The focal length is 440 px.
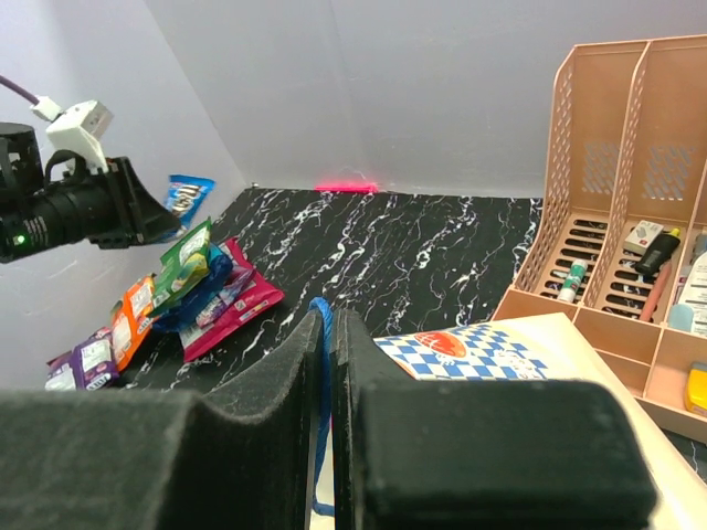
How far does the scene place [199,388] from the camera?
68.6 centimetres

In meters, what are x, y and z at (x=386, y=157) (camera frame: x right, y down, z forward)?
(0.065, -0.228, 0.887)

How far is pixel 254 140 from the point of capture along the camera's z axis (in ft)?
3.375

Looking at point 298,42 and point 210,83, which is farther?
point 210,83

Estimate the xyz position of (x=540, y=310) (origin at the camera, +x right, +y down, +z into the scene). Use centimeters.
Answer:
(22.2, 5.0, 51.6)

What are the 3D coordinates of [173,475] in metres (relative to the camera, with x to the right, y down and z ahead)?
(-0.014, 0.016, 0.034)

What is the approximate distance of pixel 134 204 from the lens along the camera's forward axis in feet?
1.562

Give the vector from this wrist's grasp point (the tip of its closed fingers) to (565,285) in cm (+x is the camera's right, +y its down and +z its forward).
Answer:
(29.5, 0.5, 44.0)

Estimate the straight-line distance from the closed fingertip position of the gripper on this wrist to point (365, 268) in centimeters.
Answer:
62.1

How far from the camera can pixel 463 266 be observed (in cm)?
70.1

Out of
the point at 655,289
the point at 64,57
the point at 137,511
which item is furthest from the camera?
the point at 64,57

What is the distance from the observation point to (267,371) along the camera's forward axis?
0.094 metres

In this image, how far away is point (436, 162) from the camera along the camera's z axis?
0.839 m

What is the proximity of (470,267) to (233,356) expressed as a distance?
410mm

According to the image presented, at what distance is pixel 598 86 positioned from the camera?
21.31 inches

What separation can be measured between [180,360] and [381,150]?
0.549 meters

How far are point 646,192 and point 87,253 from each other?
0.963 m

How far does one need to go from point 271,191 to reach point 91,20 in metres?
0.478

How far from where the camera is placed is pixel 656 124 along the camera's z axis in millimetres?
537

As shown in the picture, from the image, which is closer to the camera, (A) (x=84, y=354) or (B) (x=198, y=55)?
(A) (x=84, y=354)

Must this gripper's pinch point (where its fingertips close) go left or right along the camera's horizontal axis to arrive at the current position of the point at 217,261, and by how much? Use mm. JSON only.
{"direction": "left", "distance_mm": 218}

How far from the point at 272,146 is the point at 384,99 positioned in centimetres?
33.0

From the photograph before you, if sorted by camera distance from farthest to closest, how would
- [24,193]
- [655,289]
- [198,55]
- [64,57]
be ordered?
[198,55] > [64,57] > [655,289] > [24,193]

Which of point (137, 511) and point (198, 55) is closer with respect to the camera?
point (137, 511)

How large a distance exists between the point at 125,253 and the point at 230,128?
37.8 cm

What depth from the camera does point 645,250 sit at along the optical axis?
59.7 centimetres

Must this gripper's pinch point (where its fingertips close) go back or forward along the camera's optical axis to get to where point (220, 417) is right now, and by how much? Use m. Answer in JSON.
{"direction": "back", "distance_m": 0.109}
